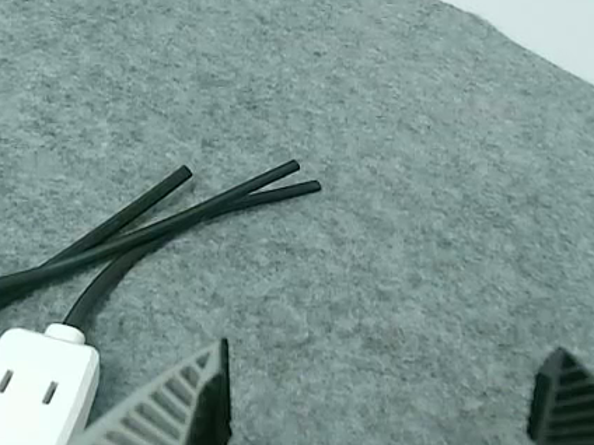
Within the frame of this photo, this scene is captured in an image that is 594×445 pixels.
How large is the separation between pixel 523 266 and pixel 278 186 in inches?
4.23

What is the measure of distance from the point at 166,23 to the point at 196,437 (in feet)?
0.798

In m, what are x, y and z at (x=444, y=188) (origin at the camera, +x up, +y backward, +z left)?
(0.015, -0.281, -0.065)

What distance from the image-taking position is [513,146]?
316mm

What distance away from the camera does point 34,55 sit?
263 mm

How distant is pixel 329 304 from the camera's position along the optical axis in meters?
0.224

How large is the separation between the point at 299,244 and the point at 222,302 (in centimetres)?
4.1

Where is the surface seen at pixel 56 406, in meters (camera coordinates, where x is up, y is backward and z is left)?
(-0.047, -0.158, 0.061)

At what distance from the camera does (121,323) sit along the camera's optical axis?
19.8cm

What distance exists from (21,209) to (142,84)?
82 millimetres

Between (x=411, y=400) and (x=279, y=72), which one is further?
(x=279, y=72)

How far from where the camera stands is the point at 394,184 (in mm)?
274

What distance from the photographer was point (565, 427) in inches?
3.86

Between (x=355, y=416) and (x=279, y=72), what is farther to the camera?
(x=279, y=72)

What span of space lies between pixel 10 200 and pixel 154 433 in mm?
146

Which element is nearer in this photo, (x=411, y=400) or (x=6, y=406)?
(x=6, y=406)

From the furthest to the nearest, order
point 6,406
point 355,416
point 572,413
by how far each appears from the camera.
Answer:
point 355,416 → point 6,406 → point 572,413

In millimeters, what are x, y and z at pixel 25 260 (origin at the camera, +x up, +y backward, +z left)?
(-12, -203, 87)

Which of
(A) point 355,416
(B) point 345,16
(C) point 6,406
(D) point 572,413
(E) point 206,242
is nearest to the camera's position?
(D) point 572,413

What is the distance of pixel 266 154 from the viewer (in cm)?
26.4

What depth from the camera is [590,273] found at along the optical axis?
0.895 feet

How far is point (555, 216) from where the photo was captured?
0.953 feet
